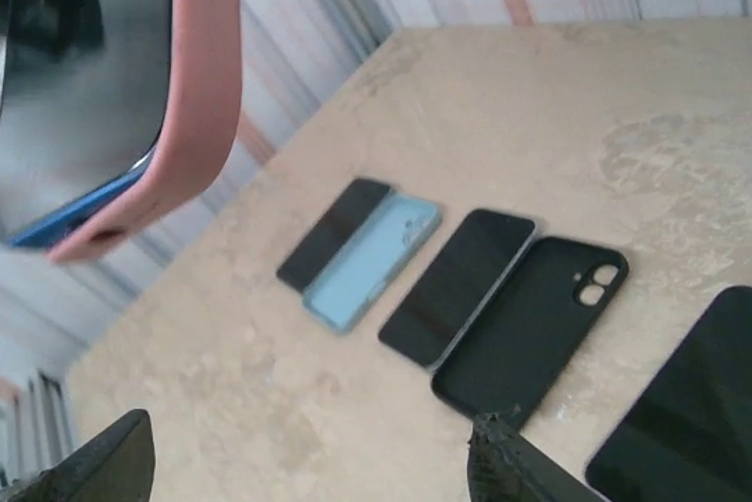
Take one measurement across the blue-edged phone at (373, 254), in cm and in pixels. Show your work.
True span ≈ 15.2 cm
Opposite edges: (320, 318), (421, 198)
Span in the image = √((421 − 320)² + (318 − 198)²) = 157 px
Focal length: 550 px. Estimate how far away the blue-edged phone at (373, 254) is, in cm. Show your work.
Depth = focal length × true span ÷ span in the image = 550 × 15.2 ÷ 157 = 53.2 cm
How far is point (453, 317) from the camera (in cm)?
41.8
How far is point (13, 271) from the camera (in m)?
0.75
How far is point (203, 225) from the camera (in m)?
0.86
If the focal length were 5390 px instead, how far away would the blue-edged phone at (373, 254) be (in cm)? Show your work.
Depth = focal length × true span ÷ span in the image = 5390 × 15.2 ÷ 157 = 521.8 cm
